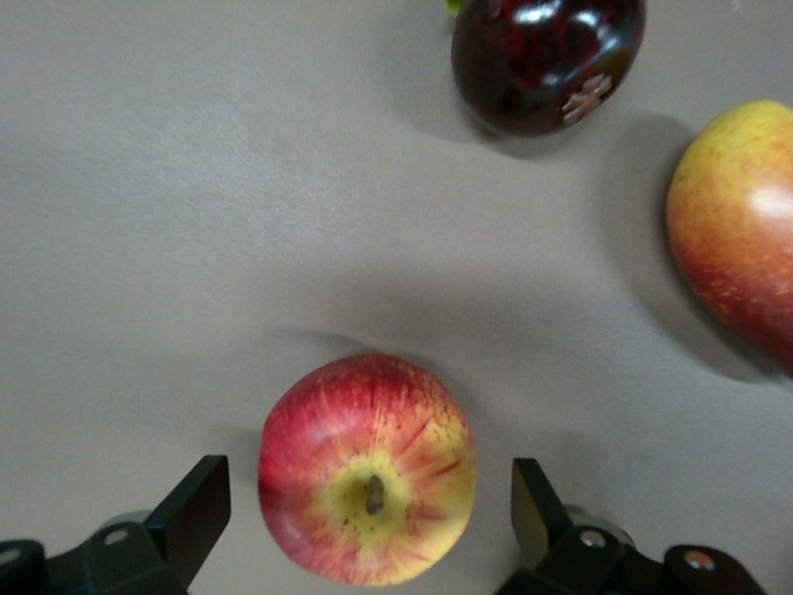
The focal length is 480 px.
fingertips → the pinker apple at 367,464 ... 3 centimetres.
